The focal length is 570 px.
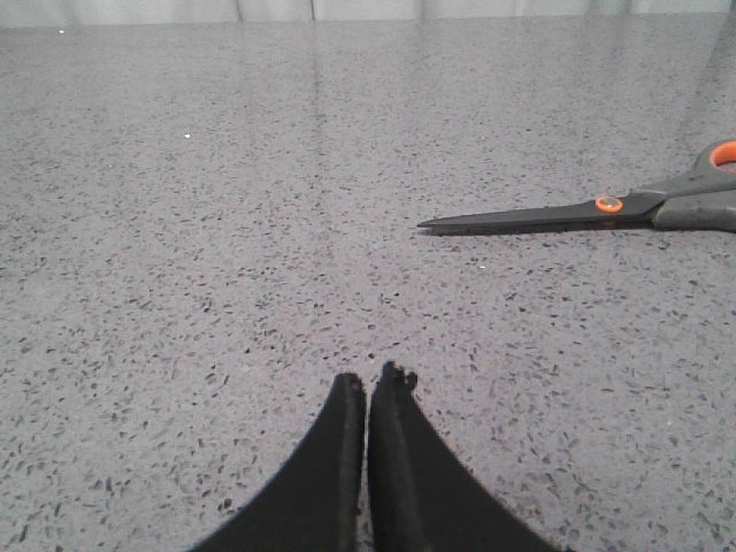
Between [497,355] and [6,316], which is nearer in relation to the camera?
[497,355]

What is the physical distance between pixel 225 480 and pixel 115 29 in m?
0.531

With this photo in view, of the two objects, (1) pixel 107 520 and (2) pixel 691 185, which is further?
(2) pixel 691 185

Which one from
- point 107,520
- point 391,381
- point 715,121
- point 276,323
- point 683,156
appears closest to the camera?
point 391,381

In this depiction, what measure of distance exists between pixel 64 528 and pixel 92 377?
0.169 feet

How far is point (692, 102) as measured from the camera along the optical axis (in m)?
0.360

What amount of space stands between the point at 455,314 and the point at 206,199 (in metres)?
0.141

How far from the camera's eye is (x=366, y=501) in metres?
0.106

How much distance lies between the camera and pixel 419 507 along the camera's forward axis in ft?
0.228

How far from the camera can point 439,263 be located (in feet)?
0.745

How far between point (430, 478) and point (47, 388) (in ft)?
0.492

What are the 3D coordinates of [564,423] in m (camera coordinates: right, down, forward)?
(0.056, 0.049, 0.163)

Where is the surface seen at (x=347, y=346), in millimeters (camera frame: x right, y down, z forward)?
(-7, 31, 190)

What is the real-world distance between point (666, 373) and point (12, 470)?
191 mm

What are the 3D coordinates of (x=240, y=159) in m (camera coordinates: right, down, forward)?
(-0.070, -0.051, 0.311)

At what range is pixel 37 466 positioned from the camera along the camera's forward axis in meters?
0.156

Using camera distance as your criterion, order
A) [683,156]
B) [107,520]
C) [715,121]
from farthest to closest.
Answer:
[715,121] > [683,156] > [107,520]

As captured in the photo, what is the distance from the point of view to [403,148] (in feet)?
1.042

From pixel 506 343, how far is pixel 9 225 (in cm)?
22.4

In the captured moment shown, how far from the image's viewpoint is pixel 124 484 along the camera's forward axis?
5.93 inches

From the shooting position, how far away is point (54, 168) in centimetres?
30.8

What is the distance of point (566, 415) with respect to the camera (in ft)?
0.540

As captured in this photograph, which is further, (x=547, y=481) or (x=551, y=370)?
(x=551, y=370)
